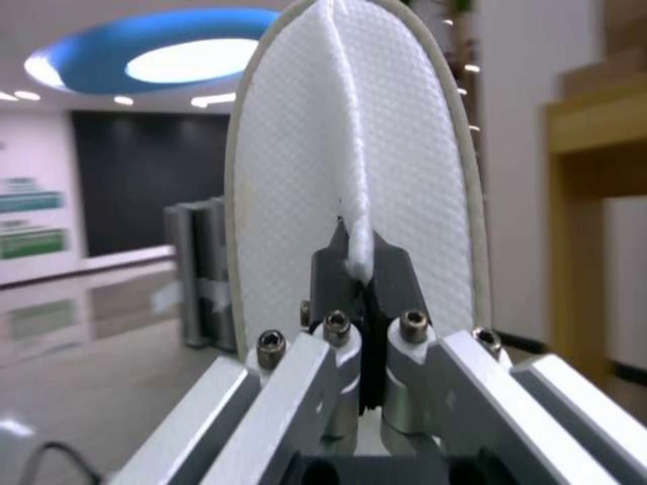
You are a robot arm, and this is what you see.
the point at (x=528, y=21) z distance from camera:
141.1 cm
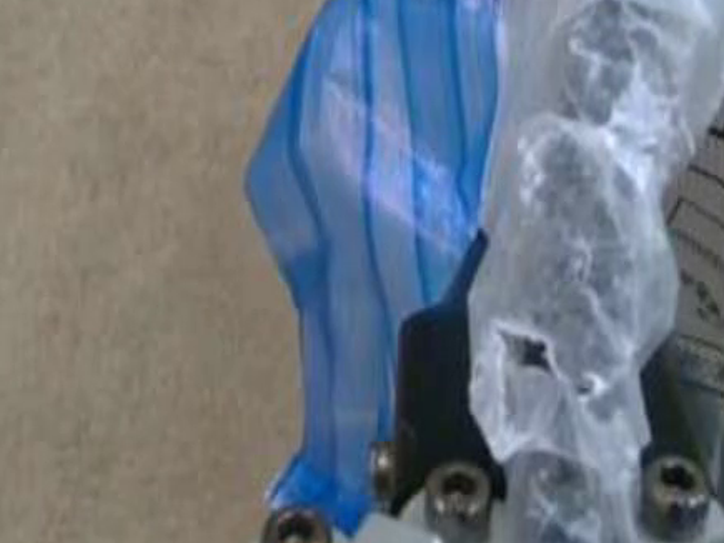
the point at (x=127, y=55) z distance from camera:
51.8 cm
